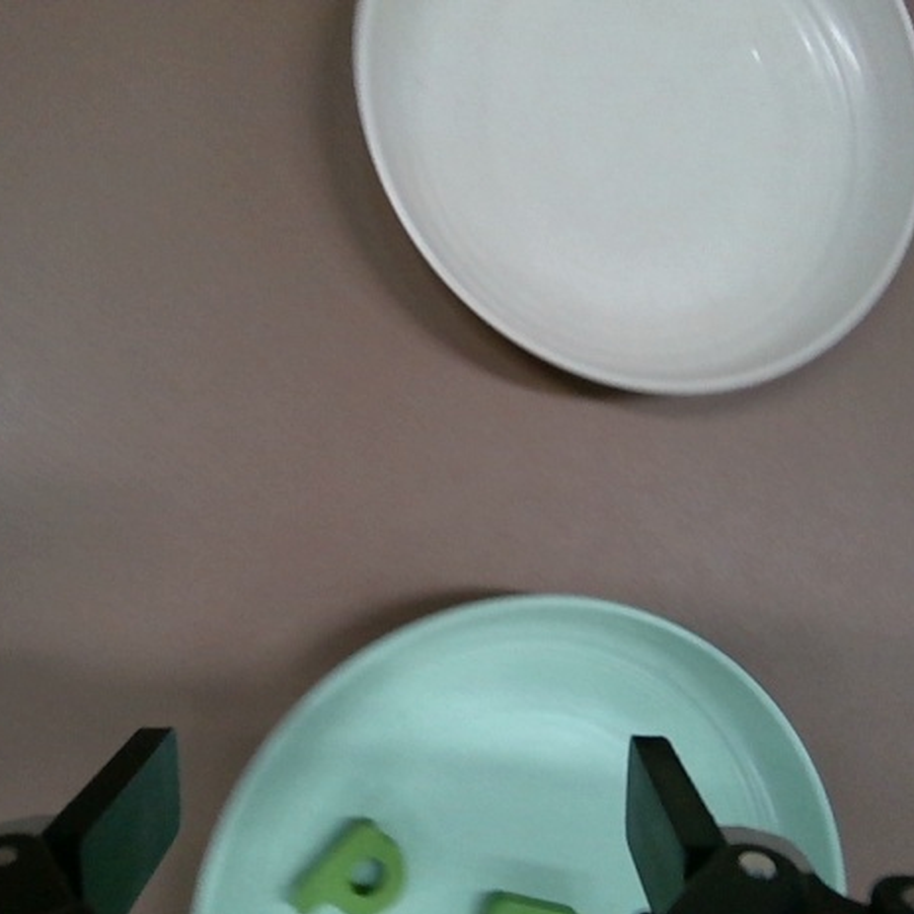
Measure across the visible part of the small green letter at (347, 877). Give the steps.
Physical size ≈ 2.5 cm
Edge pixels: (322, 853), (382, 910)
Size in pixels = √((382 - 322)² + (910 - 853)²) = 83 px
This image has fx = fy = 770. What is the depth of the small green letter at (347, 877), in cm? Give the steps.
Depth = focal length × physical size / size in pixels = 770 × 2.5 / 83 = 23.2 cm
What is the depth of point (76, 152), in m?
0.234
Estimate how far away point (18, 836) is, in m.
0.109
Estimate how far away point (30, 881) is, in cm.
9.9
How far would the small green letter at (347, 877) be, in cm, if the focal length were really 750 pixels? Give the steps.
Depth = focal length × physical size / size in pixels = 750 × 2.5 / 83 = 22.6 cm
